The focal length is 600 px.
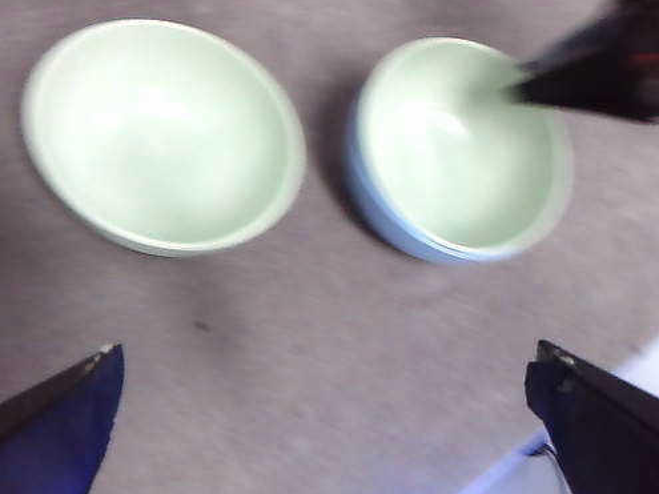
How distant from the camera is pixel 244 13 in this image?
1.451 ft

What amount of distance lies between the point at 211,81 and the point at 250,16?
0.342 ft

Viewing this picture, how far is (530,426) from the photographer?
39.4cm

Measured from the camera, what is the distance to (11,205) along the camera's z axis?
12.89 inches

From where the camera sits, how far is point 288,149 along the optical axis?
1.158 ft

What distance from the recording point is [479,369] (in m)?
0.397

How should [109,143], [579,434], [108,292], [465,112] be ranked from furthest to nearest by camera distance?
[465,112] → [109,143] → [108,292] → [579,434]

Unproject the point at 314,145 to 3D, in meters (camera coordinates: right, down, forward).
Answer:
(-0.010, -0.071, 0.422)

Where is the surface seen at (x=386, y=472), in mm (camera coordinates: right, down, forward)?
(33, 128, 346)

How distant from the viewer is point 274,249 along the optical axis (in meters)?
0.377

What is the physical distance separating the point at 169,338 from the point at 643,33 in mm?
304

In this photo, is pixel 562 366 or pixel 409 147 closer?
pixel 562 366

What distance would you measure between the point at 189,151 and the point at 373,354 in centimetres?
16.9

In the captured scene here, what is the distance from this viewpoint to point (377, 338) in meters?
0.378

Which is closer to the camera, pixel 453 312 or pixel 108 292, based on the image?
pixel 108 292

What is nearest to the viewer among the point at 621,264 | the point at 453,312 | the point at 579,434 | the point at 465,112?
the point at 579,434

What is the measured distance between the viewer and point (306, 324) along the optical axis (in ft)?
1.194

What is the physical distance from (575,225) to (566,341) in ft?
0.339

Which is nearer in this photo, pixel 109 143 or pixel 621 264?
pixel 109 143

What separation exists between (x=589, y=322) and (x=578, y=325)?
0.035 feet

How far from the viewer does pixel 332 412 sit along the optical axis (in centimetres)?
34.8

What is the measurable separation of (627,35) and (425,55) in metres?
0.123

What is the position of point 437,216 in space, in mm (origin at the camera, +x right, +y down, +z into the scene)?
(75, -21, 420)
